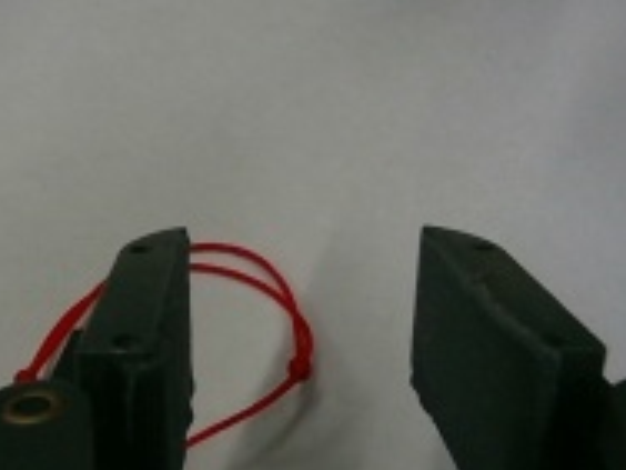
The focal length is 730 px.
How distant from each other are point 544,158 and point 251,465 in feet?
0.298

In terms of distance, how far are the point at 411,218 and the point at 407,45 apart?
50 millimetres

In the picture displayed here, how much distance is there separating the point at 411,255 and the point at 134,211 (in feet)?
0.199

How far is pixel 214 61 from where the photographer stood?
0.592ft

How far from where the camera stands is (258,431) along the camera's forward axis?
0.433 ft

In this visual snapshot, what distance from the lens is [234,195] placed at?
0.159m

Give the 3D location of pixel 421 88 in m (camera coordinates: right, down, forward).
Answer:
(0.025, -0.035, 0.174)

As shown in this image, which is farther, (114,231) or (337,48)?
(337,48)

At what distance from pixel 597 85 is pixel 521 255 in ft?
0.165

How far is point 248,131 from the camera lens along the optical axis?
168 millimetres

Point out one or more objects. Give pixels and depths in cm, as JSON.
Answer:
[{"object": "small knot", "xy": [301, 368], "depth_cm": 13.7}]

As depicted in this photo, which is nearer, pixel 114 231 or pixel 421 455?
pixel 421 455

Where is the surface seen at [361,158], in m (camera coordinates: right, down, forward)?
(0.010, -0.017, 0.164)

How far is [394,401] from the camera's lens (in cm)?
13.5

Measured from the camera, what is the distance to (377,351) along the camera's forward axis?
0.459 feet

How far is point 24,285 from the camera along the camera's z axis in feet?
0.488

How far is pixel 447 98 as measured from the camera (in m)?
0.172

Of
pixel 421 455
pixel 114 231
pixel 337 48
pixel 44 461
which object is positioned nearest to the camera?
pixel 44 461
